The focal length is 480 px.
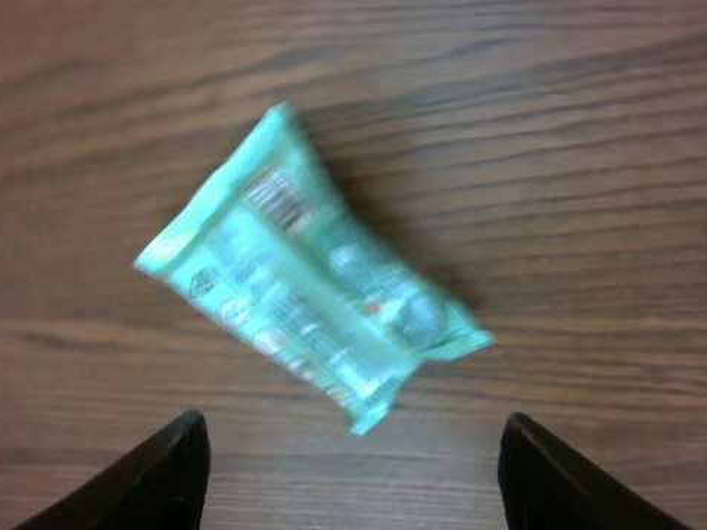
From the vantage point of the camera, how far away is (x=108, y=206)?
0.216 metres

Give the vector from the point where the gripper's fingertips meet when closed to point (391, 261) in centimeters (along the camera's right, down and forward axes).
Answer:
(1.6, -3.6, 10.0)

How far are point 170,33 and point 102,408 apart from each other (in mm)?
182

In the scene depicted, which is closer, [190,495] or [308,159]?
[190,495]

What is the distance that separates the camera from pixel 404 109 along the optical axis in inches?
7.88

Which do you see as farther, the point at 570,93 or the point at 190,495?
the point at 570,93

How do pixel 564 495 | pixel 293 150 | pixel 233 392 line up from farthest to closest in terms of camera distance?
pixel 233 392 > pixel 293 150 > pixel 564 495

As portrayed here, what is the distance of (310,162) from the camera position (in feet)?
0.648

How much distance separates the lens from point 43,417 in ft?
0.799

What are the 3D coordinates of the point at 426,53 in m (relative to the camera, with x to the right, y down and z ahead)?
(0.030, -0.087, 0.195)

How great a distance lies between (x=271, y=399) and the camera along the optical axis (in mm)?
235

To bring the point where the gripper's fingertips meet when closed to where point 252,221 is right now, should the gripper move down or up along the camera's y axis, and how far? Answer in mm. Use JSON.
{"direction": "up", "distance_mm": 52}

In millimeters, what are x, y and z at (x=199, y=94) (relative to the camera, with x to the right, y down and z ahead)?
(-66, -73, 203)

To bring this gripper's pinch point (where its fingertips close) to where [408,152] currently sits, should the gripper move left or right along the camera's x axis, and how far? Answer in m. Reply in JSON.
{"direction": "right", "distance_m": 0.024}

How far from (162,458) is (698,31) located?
0.775ft

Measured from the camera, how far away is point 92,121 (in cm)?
20.8

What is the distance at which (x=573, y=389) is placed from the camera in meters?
0.225

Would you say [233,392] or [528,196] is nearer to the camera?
[528,196]

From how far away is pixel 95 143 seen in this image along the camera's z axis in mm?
210

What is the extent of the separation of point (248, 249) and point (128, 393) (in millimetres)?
109

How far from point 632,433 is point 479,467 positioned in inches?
2.94

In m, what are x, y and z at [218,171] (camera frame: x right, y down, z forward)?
(-0.056, -0.039, 0.198)

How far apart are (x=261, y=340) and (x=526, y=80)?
6.06 inches

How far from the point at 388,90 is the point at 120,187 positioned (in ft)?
0.414

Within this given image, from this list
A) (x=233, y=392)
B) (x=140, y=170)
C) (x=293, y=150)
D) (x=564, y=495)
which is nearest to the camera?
(x=564, y=495)

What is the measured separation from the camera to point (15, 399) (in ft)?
0.793

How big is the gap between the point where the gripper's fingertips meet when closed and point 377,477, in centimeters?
16.5
